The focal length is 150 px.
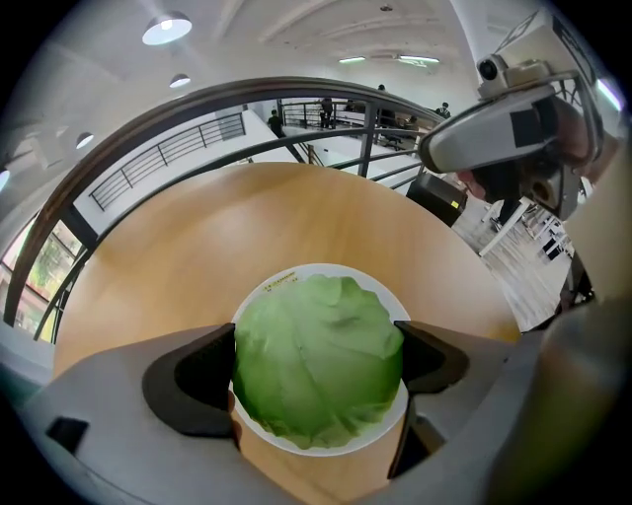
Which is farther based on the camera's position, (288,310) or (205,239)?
(205,239)

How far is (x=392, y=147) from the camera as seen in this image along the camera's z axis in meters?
2.610

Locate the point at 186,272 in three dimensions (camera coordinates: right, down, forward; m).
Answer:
(-0.162, 0.028, 0.152)

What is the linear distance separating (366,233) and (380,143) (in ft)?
12.395

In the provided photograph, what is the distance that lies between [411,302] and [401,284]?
0.067 ft

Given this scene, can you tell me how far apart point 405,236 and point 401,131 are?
123.9cm

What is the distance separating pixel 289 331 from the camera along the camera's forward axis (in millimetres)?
74

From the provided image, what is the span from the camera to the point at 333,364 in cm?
6.3

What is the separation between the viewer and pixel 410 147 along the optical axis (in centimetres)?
234.7

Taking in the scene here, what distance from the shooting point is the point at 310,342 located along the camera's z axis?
0.228ft

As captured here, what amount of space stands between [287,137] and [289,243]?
55.0 centimetres

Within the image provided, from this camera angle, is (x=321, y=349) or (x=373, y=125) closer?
(x=321, y=349)

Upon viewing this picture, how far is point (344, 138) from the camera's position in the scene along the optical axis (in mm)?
3463

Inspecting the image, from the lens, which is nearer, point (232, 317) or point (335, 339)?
point (335, 339)

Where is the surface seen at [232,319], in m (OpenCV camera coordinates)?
(-0.077, 0.064, 0.121)

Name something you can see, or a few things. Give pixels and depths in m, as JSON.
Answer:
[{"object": "vegetable", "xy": [318, 360], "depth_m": 0.064}, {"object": "dish", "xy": [297, 277], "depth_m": 0.142}]

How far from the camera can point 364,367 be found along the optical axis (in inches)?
2.48

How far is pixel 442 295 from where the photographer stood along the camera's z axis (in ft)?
0.410
